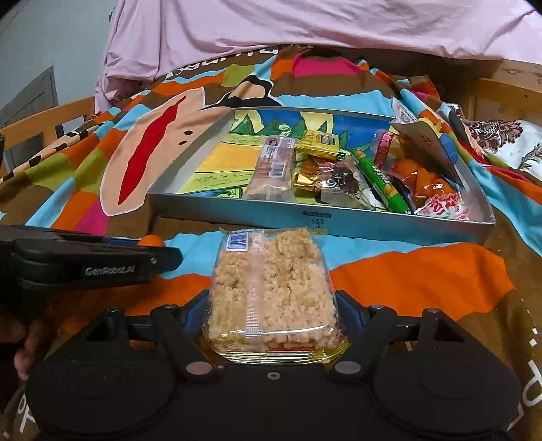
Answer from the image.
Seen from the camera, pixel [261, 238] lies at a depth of 0.167m.
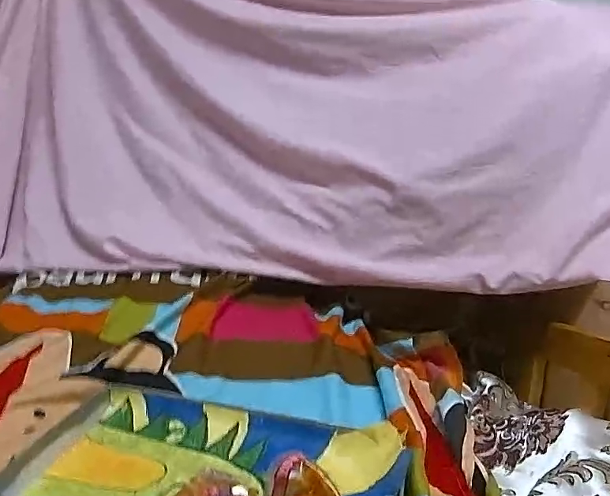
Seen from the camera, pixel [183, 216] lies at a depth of 0.924m.
